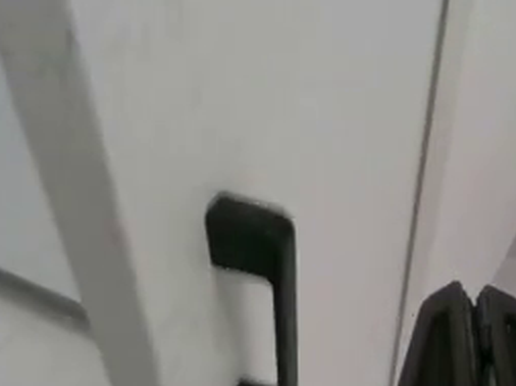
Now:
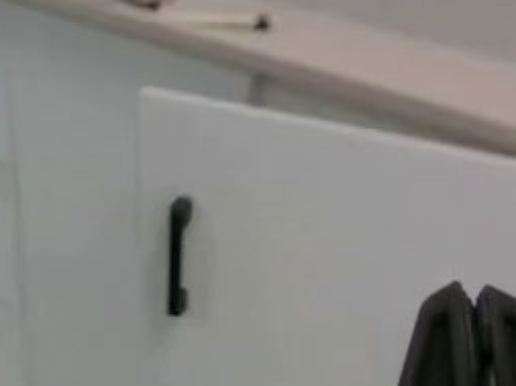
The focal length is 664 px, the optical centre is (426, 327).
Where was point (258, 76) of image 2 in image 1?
out of view
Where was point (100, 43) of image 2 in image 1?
out of view
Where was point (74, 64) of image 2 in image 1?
out of view
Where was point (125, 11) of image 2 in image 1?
out of view
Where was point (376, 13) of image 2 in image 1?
out of view
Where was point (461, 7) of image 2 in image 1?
out of view
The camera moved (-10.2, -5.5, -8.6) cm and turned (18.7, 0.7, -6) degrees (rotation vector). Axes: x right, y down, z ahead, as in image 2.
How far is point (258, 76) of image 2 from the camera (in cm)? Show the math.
Match in image 1: out of view, so can't triangulate
Estimated depth ≈ 69.1 cm
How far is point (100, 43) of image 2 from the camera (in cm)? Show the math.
Match in image 1: out of view, so can't triangulate
Estimated depth ≈ 76.5 cm
